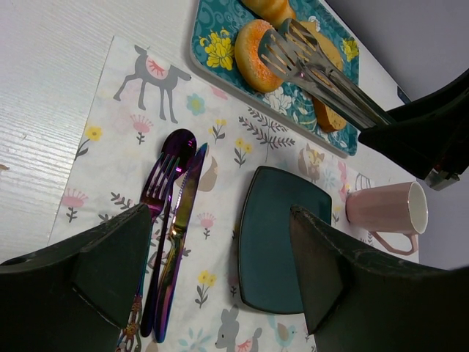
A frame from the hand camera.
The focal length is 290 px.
Input: Would the tool's pointing direction hit within 4 cm of the bread @ x=259, y=77? Write 1 for yes and 0 for no.
Output: 0
Input: In 3D, how far are the fingertips from the spoon?
Output: It measures 16.3 cm.
Input: How far off is the pink mug from the hand's fingertips?
Output: approx 40.0 cm
Input: Need depth of the knife from the camera.
Output: Somewhere near 30.6 cm.
